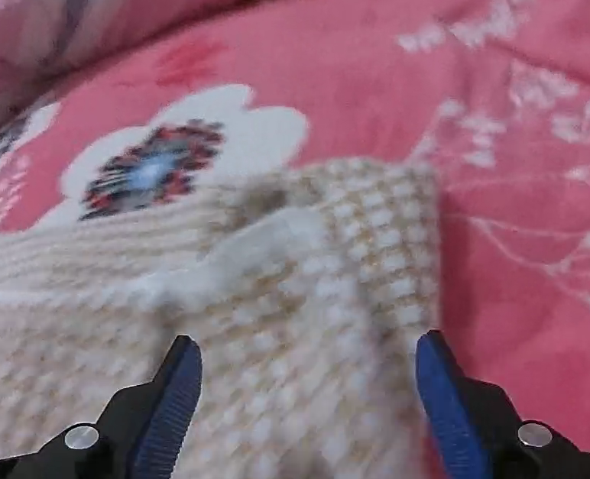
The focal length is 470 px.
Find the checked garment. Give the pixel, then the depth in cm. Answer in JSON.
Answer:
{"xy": [266, 339], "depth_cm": 17.1}

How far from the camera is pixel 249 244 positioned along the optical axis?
0.19 metres

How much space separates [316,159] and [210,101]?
16.3 centimetres

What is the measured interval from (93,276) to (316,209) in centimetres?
11.1

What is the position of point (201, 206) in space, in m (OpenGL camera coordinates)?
(-0.043, 0.015, -0.213)

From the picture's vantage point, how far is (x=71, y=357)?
0.18 metres

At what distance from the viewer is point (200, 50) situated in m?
0.52

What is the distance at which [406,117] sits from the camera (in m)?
0.29

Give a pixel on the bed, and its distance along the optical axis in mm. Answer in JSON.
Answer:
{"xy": [564, 95], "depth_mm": 260}

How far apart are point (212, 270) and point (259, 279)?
0.02 meters

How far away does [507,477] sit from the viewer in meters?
0.07

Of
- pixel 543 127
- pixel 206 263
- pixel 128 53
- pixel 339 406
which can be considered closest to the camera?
pixel 339 406

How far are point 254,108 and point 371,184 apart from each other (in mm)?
199

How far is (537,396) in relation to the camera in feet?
0.50

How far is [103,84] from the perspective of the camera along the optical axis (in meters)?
0.56

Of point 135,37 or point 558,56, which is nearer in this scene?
point 558,56

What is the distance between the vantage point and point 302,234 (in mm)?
193

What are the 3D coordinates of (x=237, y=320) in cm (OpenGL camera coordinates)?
(-2.2, -3.1, -17.8)

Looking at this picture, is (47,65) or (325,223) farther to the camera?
(47,65)
